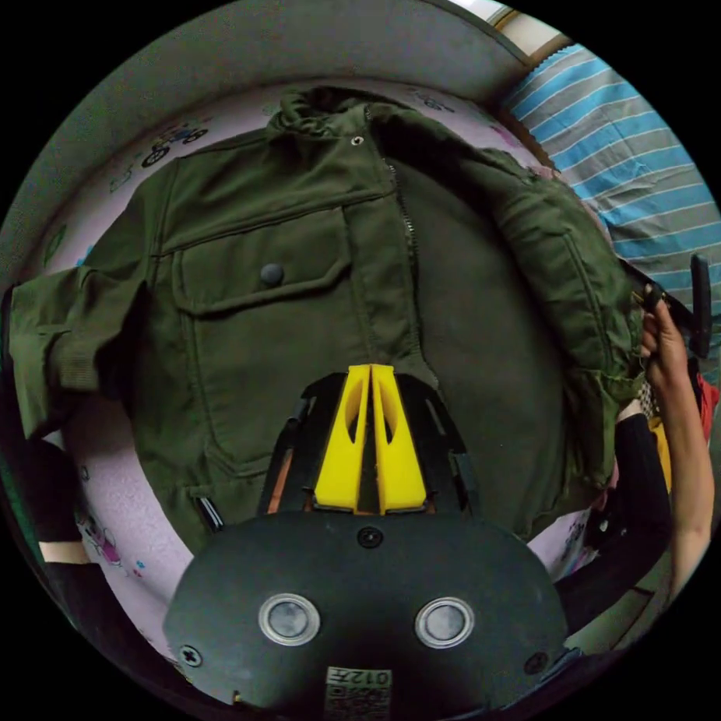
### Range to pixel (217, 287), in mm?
146

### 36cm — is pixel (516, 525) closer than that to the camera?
yes

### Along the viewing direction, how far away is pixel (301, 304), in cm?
16.9

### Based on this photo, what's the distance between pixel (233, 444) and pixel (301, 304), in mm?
121

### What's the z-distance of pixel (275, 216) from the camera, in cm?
16.4

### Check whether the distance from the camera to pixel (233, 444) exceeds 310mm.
no

